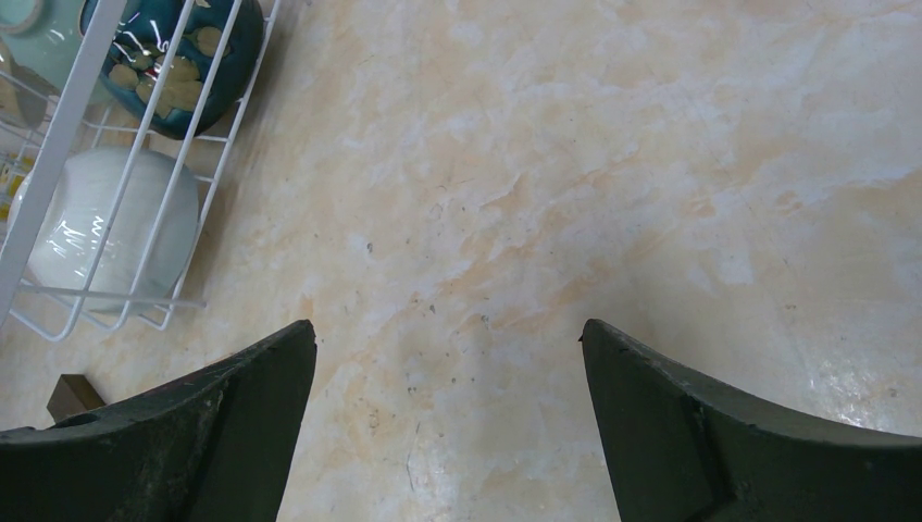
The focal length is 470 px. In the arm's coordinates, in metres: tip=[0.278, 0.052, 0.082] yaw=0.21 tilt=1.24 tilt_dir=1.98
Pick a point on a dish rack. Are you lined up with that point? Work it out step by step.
Dish rack: at (49, 144)
Where the gripper would land if lowered straight down: (529, 354)
Gap right in the picture ≈ -0.190 m
Gap up in the picture ≈ 0.096 m
Picture right, in the arm's axes = (cos(yaw), sin(yaw)) = (cos(0.21), sin(0.21)) = (0.978, 0.208)
Picture up, in the arm's axes = (-sin(yaw), cos(yaw)) = (-0.208, 0.978)
Move = gap right × picture right + gap up × picture up = -0.190 × (0.978, 0.208) + 0.096 × (-0.208, 0.978) = (-0.206, 0.054) m
Goal = tip + move = (0.278, 0.052) + (-0.206, 0.054) = (0.072, 0.106) m
Length of the move = √((-0.206)² + 0.054²) = 0.213 m
Lined up (within 0.02 m)? 0.213 ≥ 0.02, so no
